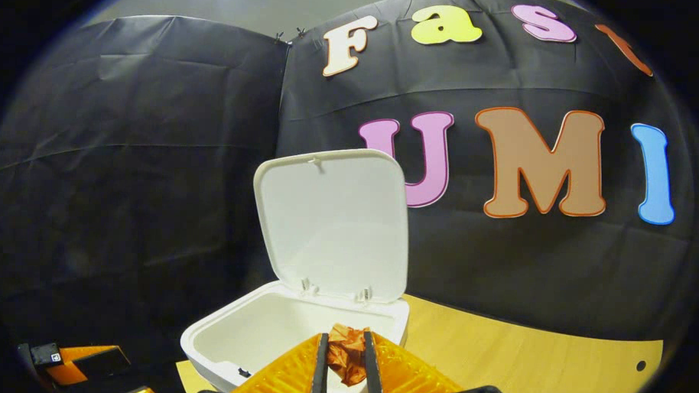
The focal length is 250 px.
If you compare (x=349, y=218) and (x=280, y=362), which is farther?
(x=349, y=218)

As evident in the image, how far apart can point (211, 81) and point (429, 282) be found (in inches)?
49.18

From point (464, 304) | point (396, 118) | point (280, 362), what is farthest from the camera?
point (396, 118)

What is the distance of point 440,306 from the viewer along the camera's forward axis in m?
0.637

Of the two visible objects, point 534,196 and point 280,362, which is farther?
point 534,196

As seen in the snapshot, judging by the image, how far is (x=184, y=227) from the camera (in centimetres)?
93.3

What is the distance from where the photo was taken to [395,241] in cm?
26.3

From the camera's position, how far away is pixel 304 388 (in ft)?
0.227

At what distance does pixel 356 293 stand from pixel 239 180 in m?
0.932

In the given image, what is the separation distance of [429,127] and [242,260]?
0.961 meters

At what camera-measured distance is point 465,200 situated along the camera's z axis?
0.632 metres

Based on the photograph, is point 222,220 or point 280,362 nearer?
point 280,362

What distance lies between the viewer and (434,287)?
69.3 cm

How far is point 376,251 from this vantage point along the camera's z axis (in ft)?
0.901

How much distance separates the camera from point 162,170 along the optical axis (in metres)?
0.936

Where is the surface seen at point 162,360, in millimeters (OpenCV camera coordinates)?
(-957, 859, 713)

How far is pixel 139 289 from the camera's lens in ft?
2.510

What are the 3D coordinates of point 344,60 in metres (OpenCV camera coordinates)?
(-0.012, -0.620, 0.855)

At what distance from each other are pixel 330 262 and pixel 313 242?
3.6 centimetres

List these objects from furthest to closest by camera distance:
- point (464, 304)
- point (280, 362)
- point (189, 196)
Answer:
point (189, 196) > point (464, 304) > point (280, 362)

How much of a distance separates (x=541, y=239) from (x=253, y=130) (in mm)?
1209

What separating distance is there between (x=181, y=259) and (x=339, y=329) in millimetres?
1134

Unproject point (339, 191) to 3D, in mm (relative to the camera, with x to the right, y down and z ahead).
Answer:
(-10, -7, 279)
